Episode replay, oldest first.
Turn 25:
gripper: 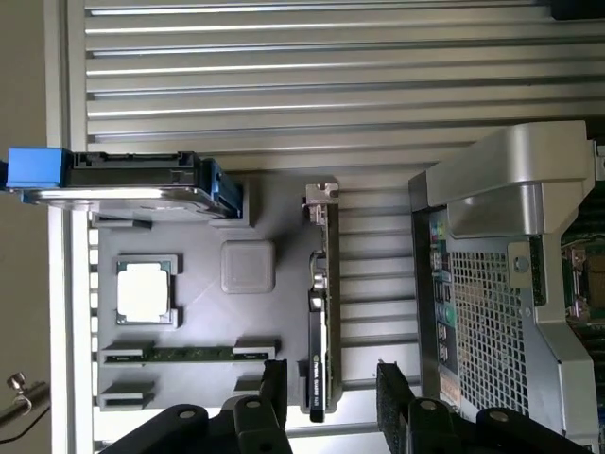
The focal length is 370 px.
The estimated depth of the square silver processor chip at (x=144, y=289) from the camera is 31.9 centimeters.
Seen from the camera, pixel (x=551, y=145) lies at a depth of 18.1 centimeters.
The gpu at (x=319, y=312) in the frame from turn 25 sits 26.2 centimeters from the camera.
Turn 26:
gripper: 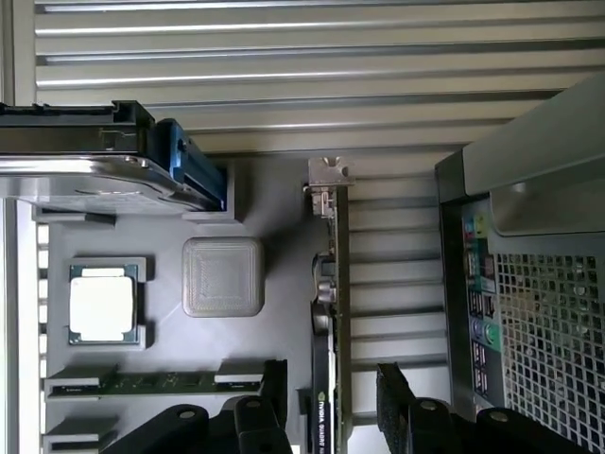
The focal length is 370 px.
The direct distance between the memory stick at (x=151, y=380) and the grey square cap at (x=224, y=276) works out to 16.7 centimeters.
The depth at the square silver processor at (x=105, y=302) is 25.2 centimeters.
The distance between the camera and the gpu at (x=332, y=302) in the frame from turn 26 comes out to 20.1 centimeters.
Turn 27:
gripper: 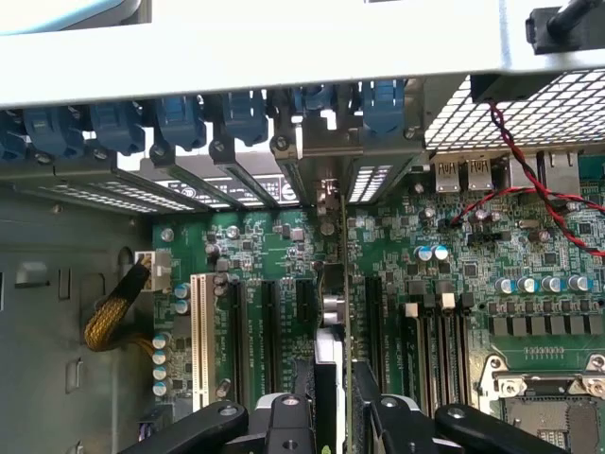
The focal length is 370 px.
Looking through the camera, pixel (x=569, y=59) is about 7.5 centimeters away.
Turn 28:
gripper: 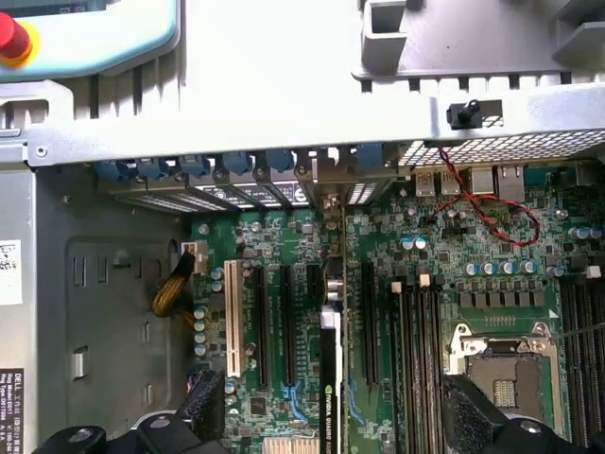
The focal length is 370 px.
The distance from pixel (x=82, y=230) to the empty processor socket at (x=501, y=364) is 28.4 centimeters.
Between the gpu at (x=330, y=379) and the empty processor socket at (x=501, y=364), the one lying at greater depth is the empty processor socket.
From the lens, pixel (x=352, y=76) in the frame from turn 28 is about 31.0 centimeters away.
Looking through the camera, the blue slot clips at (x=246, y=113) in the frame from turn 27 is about 10.8 centimeters away.
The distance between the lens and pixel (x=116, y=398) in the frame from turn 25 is 30.5 centimeters.
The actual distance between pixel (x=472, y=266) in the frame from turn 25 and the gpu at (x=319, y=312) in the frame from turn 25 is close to 11.1 centimeters.
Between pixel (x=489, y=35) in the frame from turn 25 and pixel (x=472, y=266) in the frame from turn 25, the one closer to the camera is pixel (x=472, y=266) in the frame from turn 25.
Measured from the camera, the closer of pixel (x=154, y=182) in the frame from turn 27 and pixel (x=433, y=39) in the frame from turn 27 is pixel (x=433, y=39) in the frame from turn 27.
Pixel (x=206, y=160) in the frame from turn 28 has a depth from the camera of 17.5 centimeters.
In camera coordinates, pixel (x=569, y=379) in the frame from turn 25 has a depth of 17.6 centimeters.
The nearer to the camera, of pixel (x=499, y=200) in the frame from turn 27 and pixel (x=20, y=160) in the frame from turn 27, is pixel (x=20, y=160) in the frame from turn 27.
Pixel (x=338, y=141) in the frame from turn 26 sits 28.5 centimeters from the camera.
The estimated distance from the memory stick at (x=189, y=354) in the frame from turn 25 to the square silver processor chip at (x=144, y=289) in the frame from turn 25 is 6.8 centimeters.
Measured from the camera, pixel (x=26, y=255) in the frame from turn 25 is 117.1 centimeters away.
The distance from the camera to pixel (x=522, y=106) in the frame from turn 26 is 29.2 centimeters.
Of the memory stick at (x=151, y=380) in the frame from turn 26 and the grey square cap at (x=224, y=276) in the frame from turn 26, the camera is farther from the memory stick.
